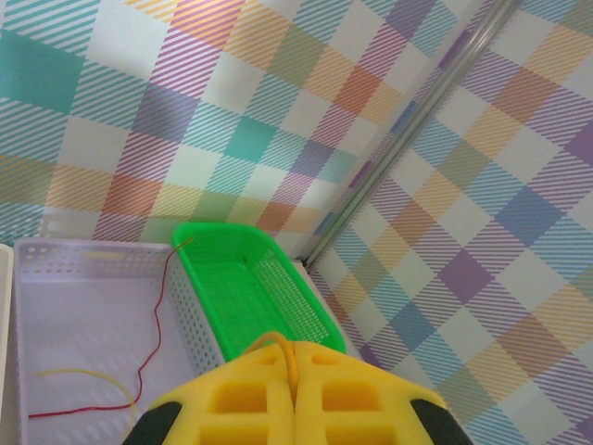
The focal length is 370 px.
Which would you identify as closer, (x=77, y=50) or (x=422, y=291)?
(x=77, y=50)

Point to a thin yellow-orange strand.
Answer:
(281, 345)

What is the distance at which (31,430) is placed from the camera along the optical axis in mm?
431

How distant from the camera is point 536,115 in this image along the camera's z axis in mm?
711

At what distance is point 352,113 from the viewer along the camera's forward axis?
31.26 inches

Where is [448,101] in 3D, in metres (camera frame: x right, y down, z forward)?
(0.370, -0.287, 0.848)

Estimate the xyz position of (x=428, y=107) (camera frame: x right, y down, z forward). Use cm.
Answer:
(32.3, -27.5, 85.2)

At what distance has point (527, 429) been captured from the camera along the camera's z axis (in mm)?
674

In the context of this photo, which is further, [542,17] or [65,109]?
[542,17]

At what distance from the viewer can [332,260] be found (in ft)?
3.476

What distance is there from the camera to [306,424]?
0.058 metres

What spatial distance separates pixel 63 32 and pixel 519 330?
89.5cm

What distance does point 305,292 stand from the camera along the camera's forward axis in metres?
0.784

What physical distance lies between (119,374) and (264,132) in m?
0.486

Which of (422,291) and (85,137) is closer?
(85,137)

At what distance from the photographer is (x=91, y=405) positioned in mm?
484

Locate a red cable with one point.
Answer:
[159,335]

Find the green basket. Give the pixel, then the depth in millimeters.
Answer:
[241, 297], 798 millimeters

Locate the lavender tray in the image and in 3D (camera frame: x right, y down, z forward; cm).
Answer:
(93, 306), at (-32.6, 13.6, 59.5)

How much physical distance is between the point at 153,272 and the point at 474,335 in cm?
66.9

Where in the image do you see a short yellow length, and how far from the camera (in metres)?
[84, 371], 0.512 metres

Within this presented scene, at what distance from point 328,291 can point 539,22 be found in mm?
789
